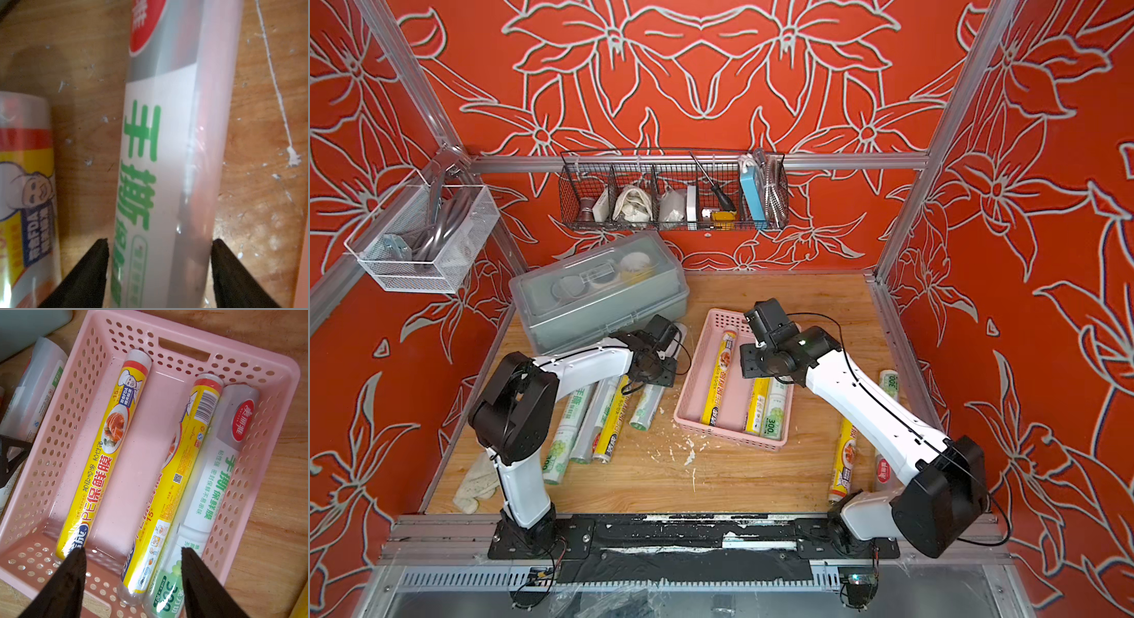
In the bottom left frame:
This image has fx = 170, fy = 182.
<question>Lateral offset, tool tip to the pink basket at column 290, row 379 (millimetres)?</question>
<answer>Right: 162mm.</answer>
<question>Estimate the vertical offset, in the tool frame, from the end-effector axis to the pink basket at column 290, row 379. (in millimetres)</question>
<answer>Up: 78mm.</answer>
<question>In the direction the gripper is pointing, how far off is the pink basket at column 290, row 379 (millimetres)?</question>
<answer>139mm.</answer>
